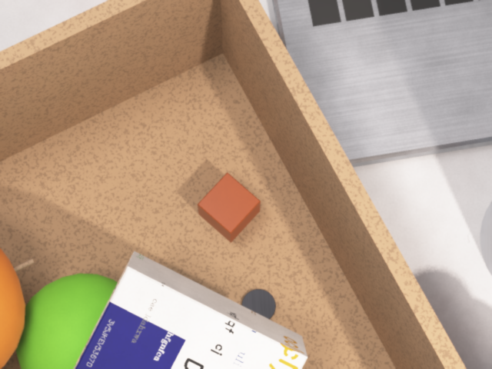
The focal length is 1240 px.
**Question:** For this image, is the coin at x=260, y=303 less than 90 centimetres away from the camera?
**Answer:** Yes

**Question:** the depth at the cube at x=229, y=207 (cm)? Just the number.
**Answer:** 65.7

**Question:** How much is the distance from the coin at x=260, y=303 to the cube at x=229, y=207 (cm)? Just the number.
**Answer:** 5.5

**Question:** What's the distance to point x=159, y=357 from the camera position (cm)? Just the number.
**Answer:** 54.7

**Question:** From where this photo was taken, how far away is point x=76, y=242 (cm)? Just the number.
**Answer:** 67.6

**Question:** What's the distance from my viewpoint to point x=193, y=118 (cm)? Just the number.
**Answer:** 69.4

**Question:** Tell me the distance from the camera to point x=119, y=271. I need it in cm. Just the number.
**Answer:** 67.2

**Question:** What's the distance to point x=437, y=63 from the camera position (cm)? Just the number.
**Answer:** 69.3

